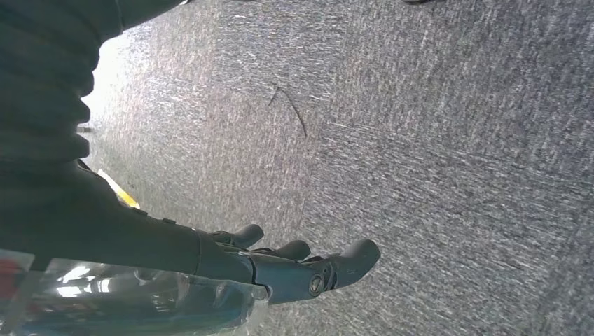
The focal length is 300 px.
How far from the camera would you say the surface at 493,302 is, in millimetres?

530 mm.

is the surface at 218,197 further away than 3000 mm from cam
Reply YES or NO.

NO.

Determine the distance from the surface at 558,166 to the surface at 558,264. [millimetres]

154 mm.

